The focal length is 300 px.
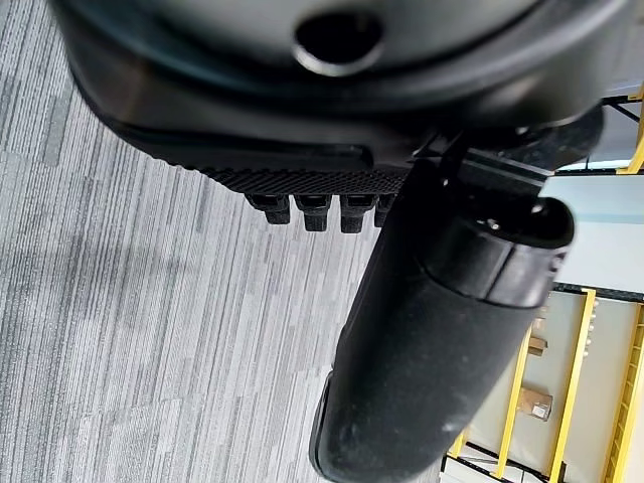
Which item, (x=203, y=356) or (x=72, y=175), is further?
(x=203, y=356)

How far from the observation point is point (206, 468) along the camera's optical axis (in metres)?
0.794

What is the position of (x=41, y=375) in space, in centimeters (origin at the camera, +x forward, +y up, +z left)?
(48.7, -19.1, 47.5)

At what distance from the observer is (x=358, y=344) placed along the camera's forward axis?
0.227ft

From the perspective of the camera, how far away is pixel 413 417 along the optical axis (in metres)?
0.068

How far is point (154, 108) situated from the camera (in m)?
0.064

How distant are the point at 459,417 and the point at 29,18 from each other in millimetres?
674

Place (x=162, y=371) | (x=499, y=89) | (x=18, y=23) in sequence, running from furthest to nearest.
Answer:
(x=162, y=371) → (x=18, y=23) → (x=499, y=89)

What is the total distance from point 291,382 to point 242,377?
0.237 m

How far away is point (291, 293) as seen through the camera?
96.7 centimetres

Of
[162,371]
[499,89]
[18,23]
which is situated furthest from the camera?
[162,371]

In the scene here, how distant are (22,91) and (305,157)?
589 millimetres

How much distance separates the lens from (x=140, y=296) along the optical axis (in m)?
0.595

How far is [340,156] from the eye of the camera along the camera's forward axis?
7.2 centimetres

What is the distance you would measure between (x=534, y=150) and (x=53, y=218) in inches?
24.86

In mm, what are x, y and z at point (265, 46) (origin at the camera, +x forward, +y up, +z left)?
(55, 38, 13)

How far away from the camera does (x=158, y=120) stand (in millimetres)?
66

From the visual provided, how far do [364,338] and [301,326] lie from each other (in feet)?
3.285

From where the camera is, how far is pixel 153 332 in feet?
2.060

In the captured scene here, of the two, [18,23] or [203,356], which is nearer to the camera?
[18,23]

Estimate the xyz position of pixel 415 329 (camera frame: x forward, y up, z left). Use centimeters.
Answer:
(6.1, -1.5, -1.6)

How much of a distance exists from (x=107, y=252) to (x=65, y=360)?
191 mm
